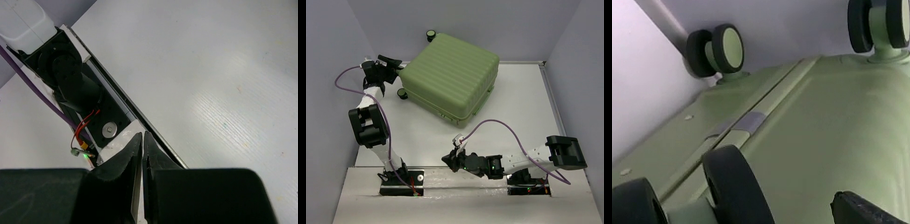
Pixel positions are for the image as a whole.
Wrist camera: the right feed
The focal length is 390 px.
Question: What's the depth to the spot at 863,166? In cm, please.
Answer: About 23.8cm from the camera.

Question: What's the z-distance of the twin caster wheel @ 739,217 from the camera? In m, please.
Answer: It's 0.112m away.

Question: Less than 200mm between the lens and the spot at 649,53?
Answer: No.

